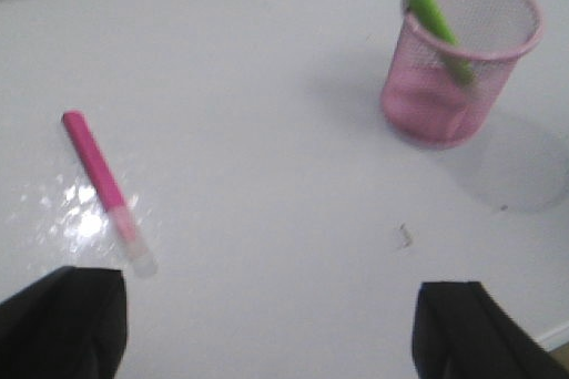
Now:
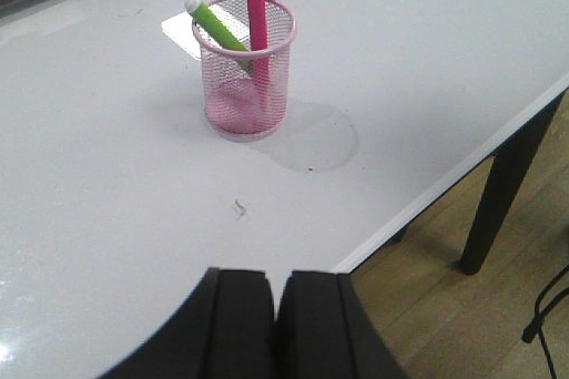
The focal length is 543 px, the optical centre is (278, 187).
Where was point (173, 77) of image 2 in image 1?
[351, 45]
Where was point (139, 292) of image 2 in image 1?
[270, 312]
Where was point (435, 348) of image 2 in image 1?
hidden
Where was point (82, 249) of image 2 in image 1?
[215, 240]
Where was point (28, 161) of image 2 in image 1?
[173, 114]
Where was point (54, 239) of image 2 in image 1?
[186, 219]
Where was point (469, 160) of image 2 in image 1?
out of view
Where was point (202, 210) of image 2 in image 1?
[359, 226]
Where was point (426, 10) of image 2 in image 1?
out of view
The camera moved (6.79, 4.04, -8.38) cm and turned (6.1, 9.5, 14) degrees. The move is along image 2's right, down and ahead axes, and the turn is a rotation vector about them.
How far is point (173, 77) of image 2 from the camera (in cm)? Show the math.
Match in image 1: (351, 45)
Lens distortion: small
With the camera's turn undone = (351, 45) rotated by (-6.1, -9.5, -14) degrees = (232, 103)
Shift in x = 232 - 173 = 59 px
Pixels from centre = 232 - 278 = -46 px
Depth = (focal length * move right - pixels from centre * move ahead) / shift = (543 * 6.79 - (-46) * (-8.38)) / 59 = (3686.97 - 385.48) / 59 = 3301.49 / 59 = 56.0 cm
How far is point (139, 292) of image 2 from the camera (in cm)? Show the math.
Match in image 1: (270, 312)
Lens distortion: small
With the camera's turn undone = (270, 312) rotated by (-6.1, -9.5, -14) degrees = (217, 385)
Shift in y = 385 - 292 = 93 px
Pixels from centre = 385 - 187 = 198 px
Depth = (focal length * move down - pixels from centre * move ahead) / shift = (543 * 4.04 - 198 * (-8.38)) / 93 = (2193.72 - (-1659.24)) / 93 = 3852.96 / 93 = 41.4 cm
